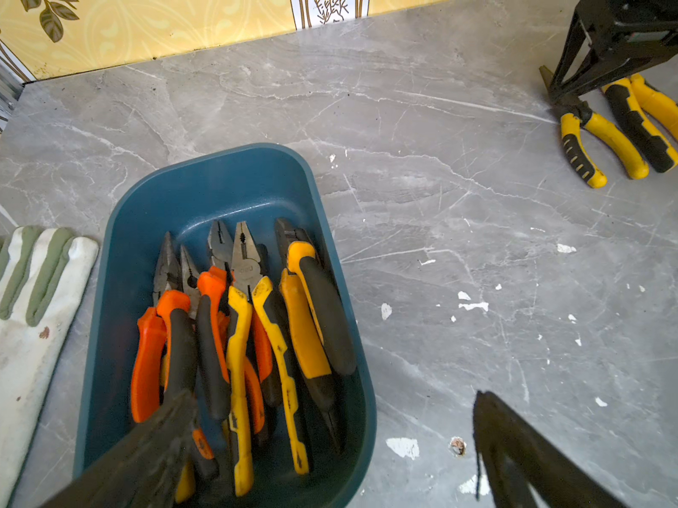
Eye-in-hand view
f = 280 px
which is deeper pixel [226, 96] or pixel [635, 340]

pixel [226, 96]

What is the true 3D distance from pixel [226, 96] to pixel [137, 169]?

14.2 cm

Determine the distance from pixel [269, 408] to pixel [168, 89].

41.0 cm

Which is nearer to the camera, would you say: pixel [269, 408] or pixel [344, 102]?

pixel [269, 408]

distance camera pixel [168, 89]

38.1 cm

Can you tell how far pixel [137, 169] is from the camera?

32.2 cm

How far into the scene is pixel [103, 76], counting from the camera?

40.3 cm

